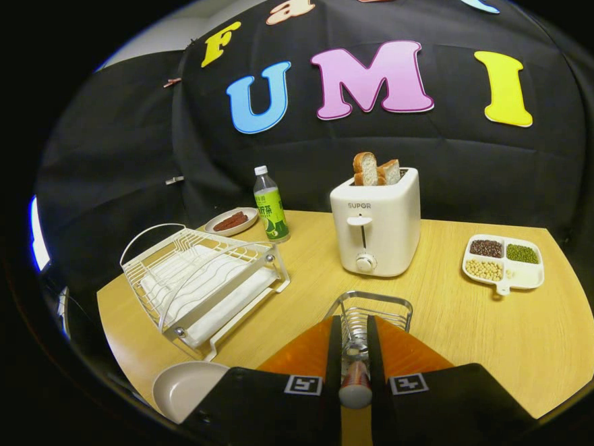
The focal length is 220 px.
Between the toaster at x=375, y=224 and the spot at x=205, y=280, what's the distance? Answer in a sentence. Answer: As the crow flies, the toaster at x=375, y=224 to the spot at x=205, y=280 is 38.4 cm.
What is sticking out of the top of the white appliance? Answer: Slices of bread are sticking out of the top of the toaster.
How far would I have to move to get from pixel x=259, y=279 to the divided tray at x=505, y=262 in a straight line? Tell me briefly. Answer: Straight-line distance, pixel x=259, y=279 to the divided tray at x=505, y=262: 43.1 cm.
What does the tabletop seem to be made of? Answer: Light-coloured wood or wood laminate
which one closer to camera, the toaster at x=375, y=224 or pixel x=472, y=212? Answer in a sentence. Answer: Of the toaster at x=375, y=224 and pixel x=472, y=212, the lower depth value goes to the toaster at x=375, y=224.
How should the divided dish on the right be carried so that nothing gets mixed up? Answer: Keep it level and move it slowly so the contents don't spill between sections.
